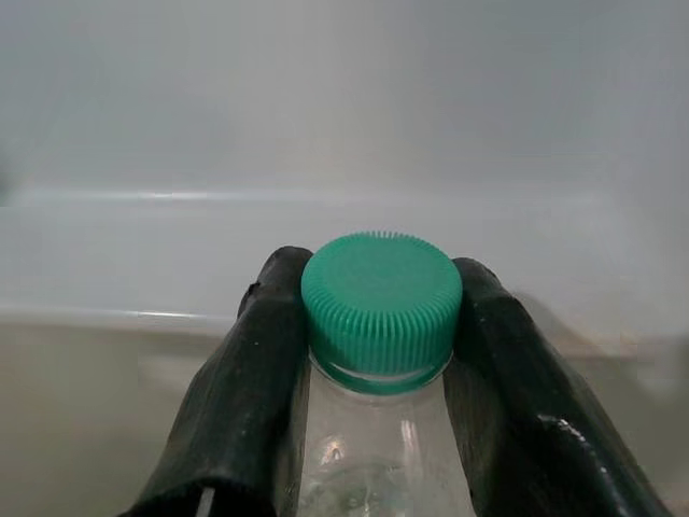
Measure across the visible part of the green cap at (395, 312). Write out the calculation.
Real span ~ 2.7 cm
Edge pixels: (308, 312), (457, 312)
Apparent span = 457 - 308 = 149 px
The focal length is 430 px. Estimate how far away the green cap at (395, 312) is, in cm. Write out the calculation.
Distance from the camera = focal length * real span / apparent span = 430 * 2.7 / 149 = 7.8 cm
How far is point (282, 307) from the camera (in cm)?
7.2
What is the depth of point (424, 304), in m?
0.076
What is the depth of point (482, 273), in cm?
8.7
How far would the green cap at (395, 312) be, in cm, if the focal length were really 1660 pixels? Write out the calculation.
Distance from the camera = focal length * real span / apparent span = 1660 * 2.7 / 149 = 30.1 cm
